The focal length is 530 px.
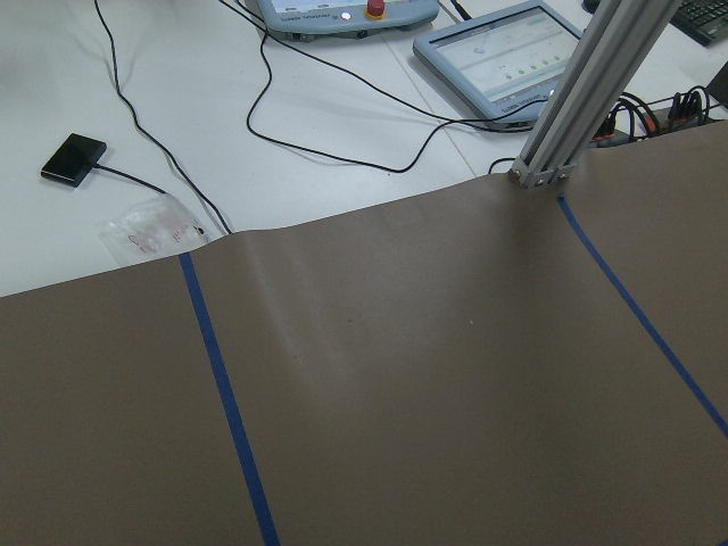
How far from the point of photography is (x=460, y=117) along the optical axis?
2.611ft

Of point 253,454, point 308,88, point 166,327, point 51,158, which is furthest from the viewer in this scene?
point 308,88

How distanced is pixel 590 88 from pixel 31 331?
20.98 inches

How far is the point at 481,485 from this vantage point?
1.373ft

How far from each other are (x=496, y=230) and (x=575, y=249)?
0.09m

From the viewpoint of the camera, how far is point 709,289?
0.56 m

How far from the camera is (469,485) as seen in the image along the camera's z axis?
16.42 inches

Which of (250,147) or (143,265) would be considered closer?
(143,265)

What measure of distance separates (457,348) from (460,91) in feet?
1.58

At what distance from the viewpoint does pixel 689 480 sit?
1.454ft

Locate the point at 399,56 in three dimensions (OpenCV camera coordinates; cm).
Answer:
(5.8, -35.5, 85.7)

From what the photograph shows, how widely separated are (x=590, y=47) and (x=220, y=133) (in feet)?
1.55

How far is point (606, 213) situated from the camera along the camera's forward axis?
59.2cm

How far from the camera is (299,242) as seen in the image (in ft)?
1.69

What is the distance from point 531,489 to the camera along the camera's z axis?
0.42m

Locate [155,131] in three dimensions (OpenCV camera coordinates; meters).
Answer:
(-0.279, -0.192, 0.706)

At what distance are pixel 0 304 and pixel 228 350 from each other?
196 mm

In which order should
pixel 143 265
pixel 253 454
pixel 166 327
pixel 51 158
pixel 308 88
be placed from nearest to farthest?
pixel 253 454 → pixel 166 327 → pixel 143 265 → pixel 51 158 → pixel 308 88

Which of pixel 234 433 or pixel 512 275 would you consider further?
pixel 512 275

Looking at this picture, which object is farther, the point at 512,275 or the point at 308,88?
the point at 308,88

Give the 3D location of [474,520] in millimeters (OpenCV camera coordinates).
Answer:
(85, 188, 404)

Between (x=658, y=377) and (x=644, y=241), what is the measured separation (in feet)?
0.53

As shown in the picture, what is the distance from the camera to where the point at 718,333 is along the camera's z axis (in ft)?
1.73
